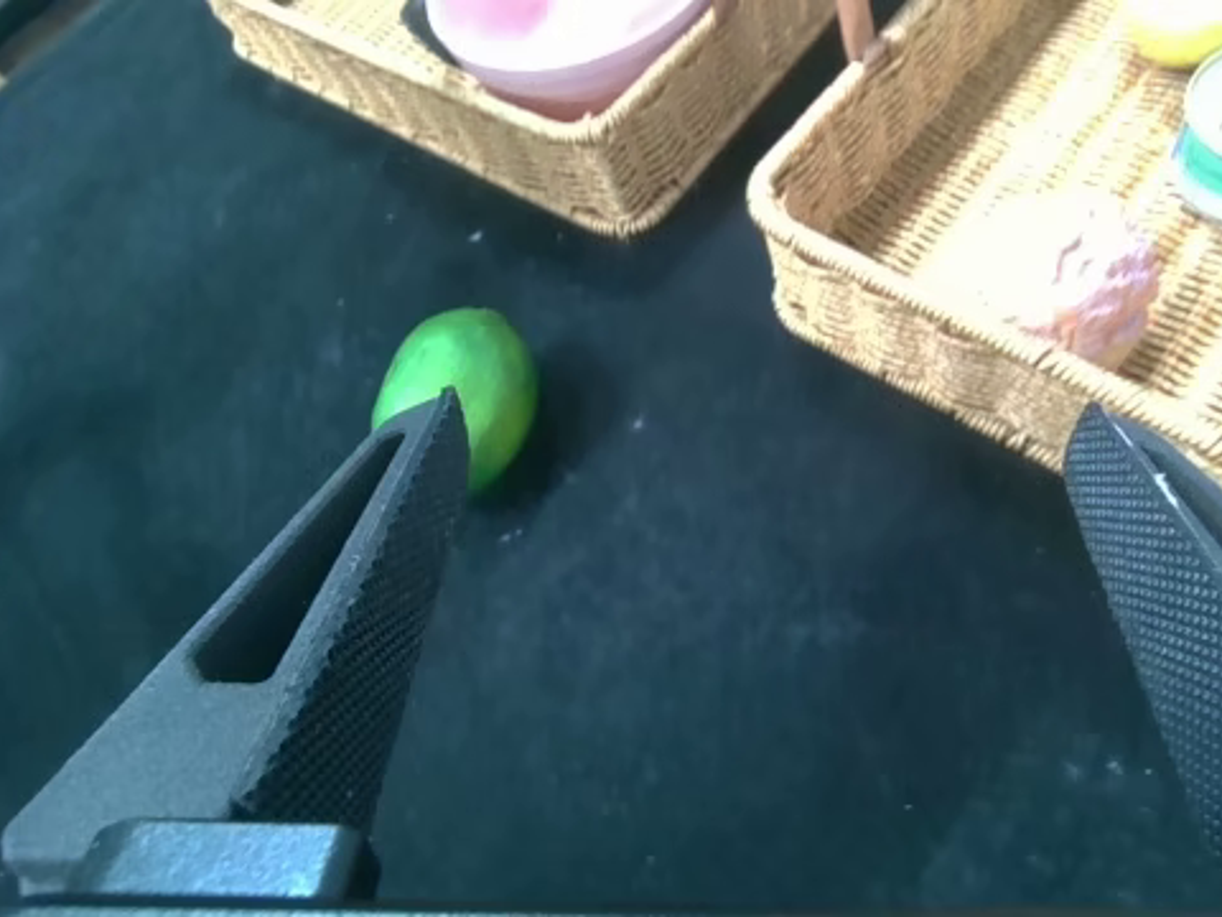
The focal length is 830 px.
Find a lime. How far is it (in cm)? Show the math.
Pixel: (464, 352)
Opposite edges: (400, 346), (525, 429)
Size in pixels = sqrt((525 - 400)^2 + (429 - 346)^2) = 150 px
Real size ≈ 6.1 cm
Depth = focal length * real size / size in pixels = 830 * 6.1 / 150 = 33.8 cm
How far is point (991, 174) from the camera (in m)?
0.371
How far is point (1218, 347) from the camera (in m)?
0.310
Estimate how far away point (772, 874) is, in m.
0.267
